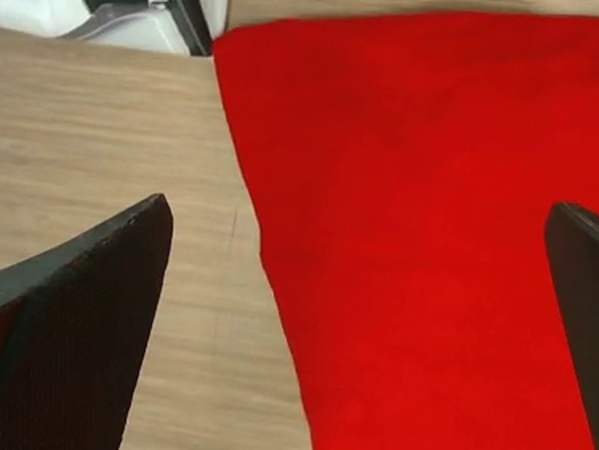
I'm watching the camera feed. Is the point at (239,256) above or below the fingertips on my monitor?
below
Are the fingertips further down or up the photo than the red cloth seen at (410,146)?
down
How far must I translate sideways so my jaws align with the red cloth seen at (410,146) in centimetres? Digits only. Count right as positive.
+2.1
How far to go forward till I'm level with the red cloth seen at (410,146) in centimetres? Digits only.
11.3
